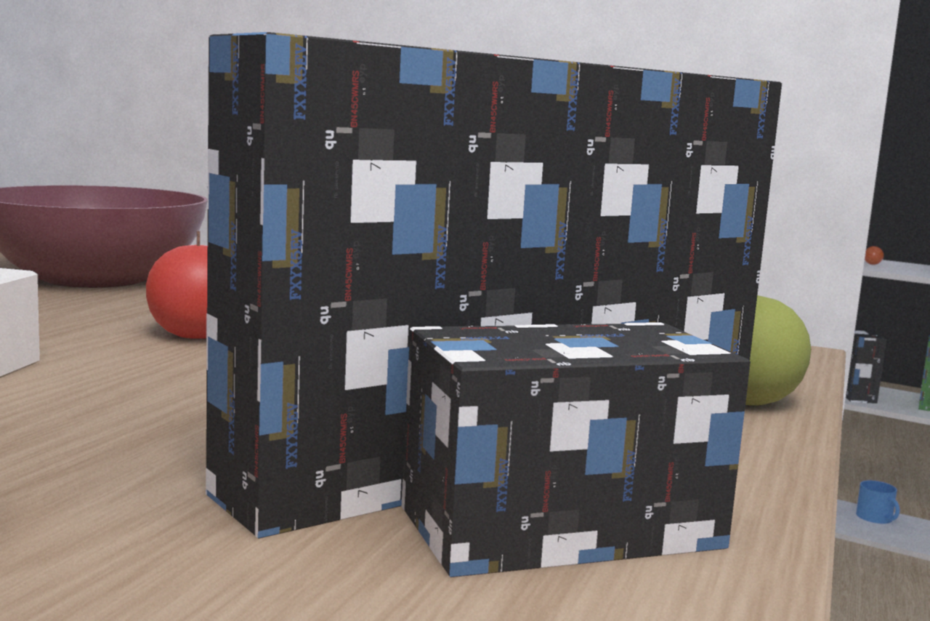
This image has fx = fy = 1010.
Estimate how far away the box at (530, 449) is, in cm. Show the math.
True size ≈ 13.4 cm
Edge pixels: (404, 452), (739, 446)
Size in pixels = √((739 − 404)² + (452 − 446)²) = 335 px
Distance from the camera = focal length × true size / size in pixels = 1010 × 13.4 / 335 = 40.4 cm
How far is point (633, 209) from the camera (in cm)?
48.0
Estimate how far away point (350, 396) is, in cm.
40.3
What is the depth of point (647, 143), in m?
0.48
